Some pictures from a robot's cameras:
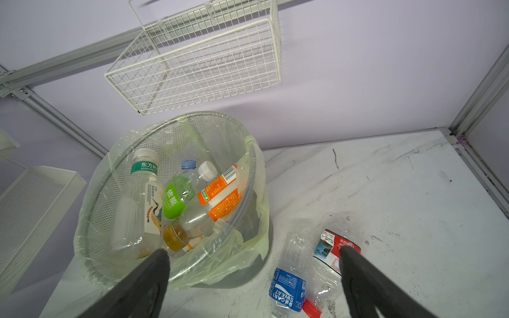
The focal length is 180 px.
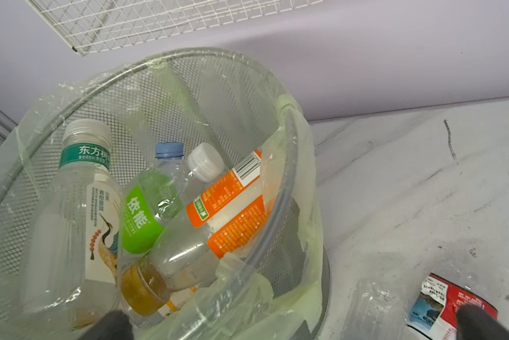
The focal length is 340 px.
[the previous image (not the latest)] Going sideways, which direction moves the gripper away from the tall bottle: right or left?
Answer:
right
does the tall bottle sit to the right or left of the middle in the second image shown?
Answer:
left
